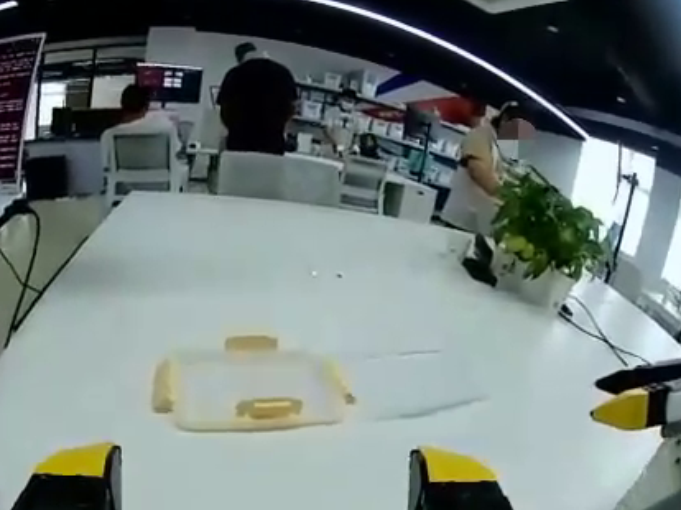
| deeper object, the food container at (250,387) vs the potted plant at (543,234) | The potted plant. |
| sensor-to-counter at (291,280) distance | 0.60 metres. |
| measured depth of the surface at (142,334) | 0.36 metres. |
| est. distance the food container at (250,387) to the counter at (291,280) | 0.29 metres. |
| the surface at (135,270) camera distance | 0.50 metres. |
